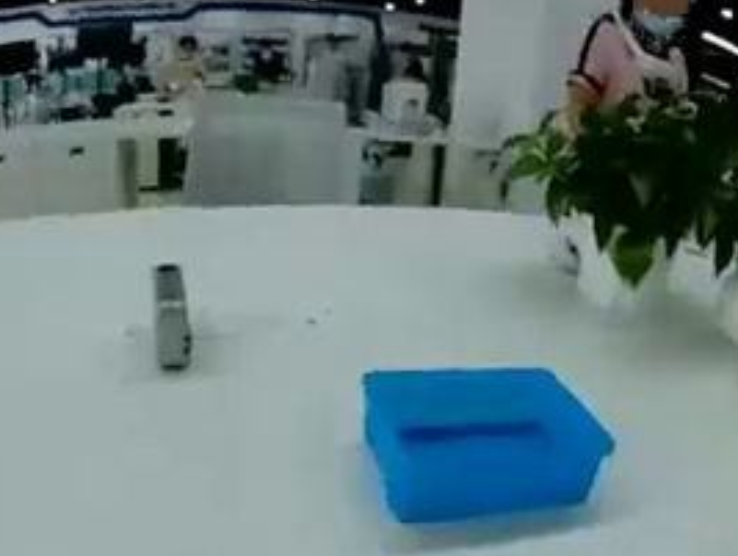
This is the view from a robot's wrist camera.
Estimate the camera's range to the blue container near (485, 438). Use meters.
0.46
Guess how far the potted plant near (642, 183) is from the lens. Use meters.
0.65
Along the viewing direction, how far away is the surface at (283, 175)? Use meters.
1.71
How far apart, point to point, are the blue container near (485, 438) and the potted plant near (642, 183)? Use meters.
0.39
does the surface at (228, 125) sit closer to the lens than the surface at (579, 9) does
Yes.
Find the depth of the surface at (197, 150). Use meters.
1.59
